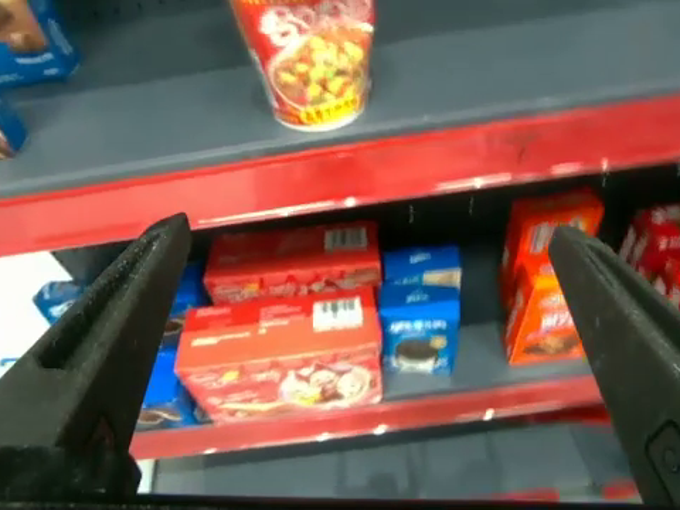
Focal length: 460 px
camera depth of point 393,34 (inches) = 15.7
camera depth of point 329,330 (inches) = 20.6
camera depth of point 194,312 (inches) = 22.0
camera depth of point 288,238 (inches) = 24.5
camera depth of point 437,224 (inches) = 29.4
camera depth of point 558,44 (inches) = 14.1
